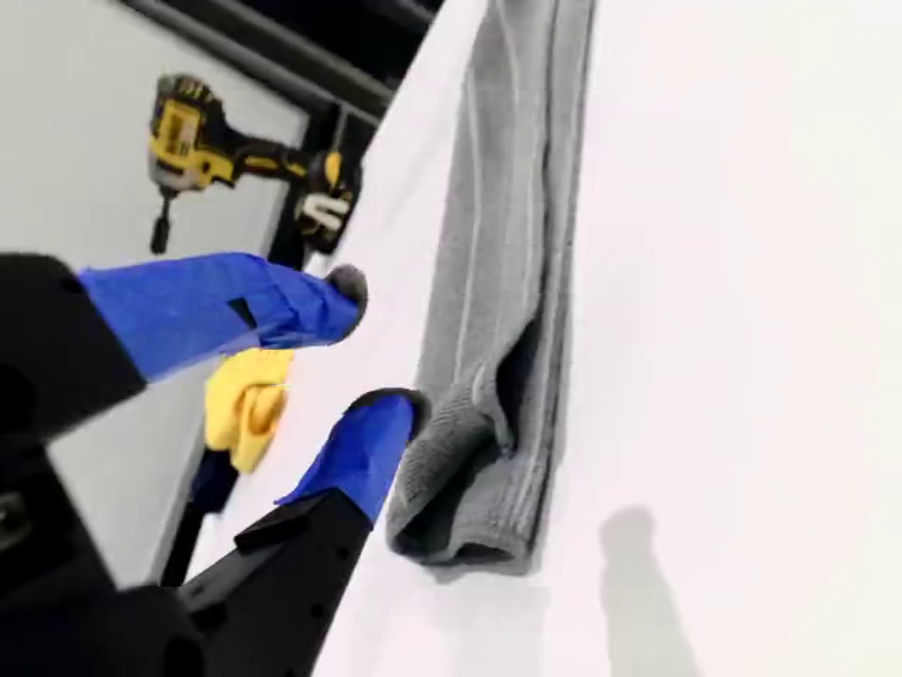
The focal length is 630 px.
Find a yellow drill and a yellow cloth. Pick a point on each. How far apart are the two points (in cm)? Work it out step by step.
Yellow drill: at (199, 133), depth ≈ 45.7 cm
Yellow cloth: at (247, 408), depth ≈ 55.1 cm
Offset across the image ≈ 20.7 cm
Depth offset = 55.1 - 45.7 = 9.4 cm
Straight-line distance = sqrt(offset across the image^2 + depth offset^2) = sqrt(20.7^2 + 9.4^2) = 22.7 cm
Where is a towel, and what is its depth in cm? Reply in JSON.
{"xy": [513, 268], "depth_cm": 25.1}
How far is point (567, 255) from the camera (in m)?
0.24
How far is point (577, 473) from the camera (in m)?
0.19
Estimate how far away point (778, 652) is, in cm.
12.6
